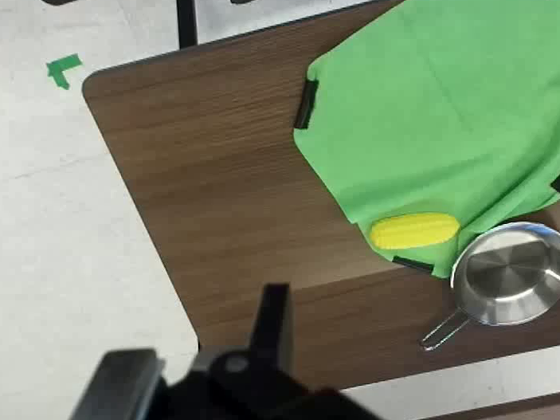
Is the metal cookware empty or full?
Empty
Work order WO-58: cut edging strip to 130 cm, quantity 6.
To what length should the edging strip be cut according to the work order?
The edging strip should be cut to 130 cm.
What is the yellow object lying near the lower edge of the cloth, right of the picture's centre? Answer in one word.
Corn
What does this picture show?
A view from above of a brown wooden table with a green cloth, a yellow toy-like ear of corn and a shiny metal pan on it, with part of a black gripper at the bottom.
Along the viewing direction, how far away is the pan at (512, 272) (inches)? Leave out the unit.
25.8
